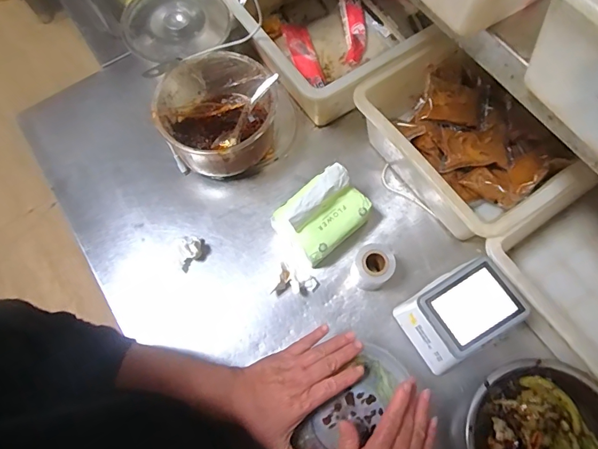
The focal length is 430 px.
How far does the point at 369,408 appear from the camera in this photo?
48.4 cm

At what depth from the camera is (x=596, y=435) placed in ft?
1.63

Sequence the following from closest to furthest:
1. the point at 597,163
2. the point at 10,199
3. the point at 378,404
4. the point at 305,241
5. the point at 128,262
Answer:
the point at 597,163
the point at 378,404
the point at 305,241
the point at 128,262
the point at 10,199

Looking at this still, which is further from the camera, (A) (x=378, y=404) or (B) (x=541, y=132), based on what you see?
(B) (x=541, y=132)

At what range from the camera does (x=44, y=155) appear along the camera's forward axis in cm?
69.8

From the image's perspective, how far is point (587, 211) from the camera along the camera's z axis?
626 mm

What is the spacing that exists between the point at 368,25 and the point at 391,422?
2.136ft

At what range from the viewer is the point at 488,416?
53.8cm

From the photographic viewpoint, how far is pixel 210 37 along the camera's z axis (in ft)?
2.13

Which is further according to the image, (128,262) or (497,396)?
(128,262)

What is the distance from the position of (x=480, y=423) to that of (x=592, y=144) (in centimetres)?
37.1

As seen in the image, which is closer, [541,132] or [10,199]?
[541,132]

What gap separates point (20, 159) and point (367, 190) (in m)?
1.47

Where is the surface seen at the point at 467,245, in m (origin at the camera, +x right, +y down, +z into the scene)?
(0.249, 0.031, 0.632)

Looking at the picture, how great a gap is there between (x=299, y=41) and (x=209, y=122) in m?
0.22

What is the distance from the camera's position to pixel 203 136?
26.78 inches

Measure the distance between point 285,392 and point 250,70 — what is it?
1.476ft

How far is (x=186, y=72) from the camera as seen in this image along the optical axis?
25.30 inches

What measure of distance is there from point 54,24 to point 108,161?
1.54m

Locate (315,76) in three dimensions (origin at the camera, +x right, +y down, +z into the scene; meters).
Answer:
(0.028, -0.245, 0.709)

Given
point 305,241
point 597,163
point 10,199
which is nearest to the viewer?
point 597,163

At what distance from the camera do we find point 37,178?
1561 millimetres

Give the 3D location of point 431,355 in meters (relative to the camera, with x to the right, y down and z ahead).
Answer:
(0.168, 0.167, 0.542)
